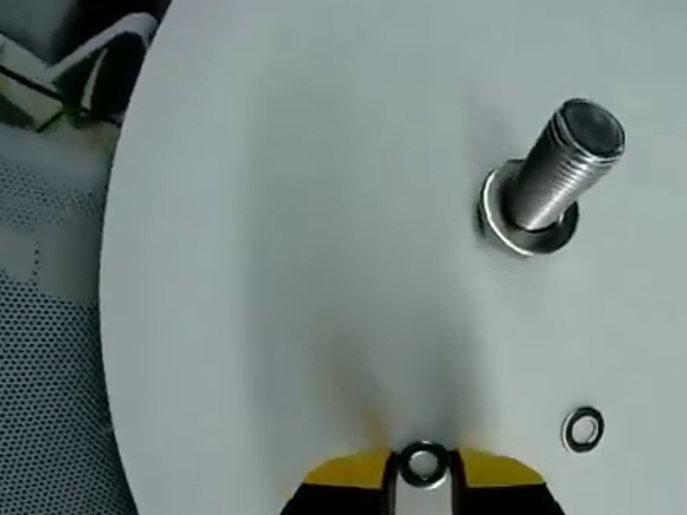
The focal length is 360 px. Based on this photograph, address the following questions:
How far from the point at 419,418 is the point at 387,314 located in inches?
1.60

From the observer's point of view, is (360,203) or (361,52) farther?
(361,52)

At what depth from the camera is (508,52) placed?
14.8cm

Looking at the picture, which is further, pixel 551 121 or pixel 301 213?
pixel 301 213

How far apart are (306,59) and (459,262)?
0.131 m

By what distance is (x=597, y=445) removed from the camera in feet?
0.326

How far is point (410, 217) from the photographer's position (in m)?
0.136

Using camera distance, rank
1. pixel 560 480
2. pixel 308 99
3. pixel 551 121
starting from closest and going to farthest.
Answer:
pixel 551 121, pixel 560 480, pixel 308 99

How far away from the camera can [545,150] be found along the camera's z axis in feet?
0.247

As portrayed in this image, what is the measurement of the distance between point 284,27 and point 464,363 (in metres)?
0.203

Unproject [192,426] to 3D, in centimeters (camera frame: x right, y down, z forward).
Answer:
(-7.0, 7.1, 13.4)

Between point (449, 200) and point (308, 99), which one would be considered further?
point (308, 99)

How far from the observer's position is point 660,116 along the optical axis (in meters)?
0.125

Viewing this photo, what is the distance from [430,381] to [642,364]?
9.3 centimetres

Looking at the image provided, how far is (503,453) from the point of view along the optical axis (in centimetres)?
10.8

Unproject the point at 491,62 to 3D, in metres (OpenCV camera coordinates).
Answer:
(0.068, -0.101, 0.148)

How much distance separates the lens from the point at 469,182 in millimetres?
135

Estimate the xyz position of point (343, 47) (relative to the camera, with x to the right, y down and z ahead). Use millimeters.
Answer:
(-5, -111, 165)

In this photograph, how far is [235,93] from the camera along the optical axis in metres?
0.170

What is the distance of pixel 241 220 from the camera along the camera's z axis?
15.0cm

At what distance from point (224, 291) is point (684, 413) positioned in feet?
0.704

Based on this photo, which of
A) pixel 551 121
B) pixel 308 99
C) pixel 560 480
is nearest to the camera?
pixel 551 121

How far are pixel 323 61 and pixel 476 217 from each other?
0.370 ft
